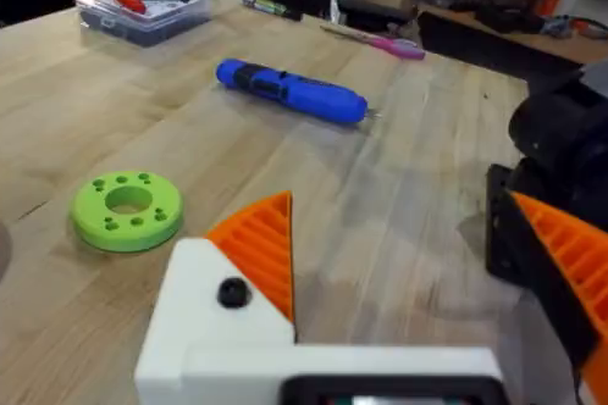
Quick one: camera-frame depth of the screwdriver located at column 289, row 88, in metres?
0.577 metres.

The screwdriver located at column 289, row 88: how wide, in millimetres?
It's about 44 millimetres across.

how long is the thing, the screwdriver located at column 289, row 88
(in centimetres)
around 21.0 centimetres

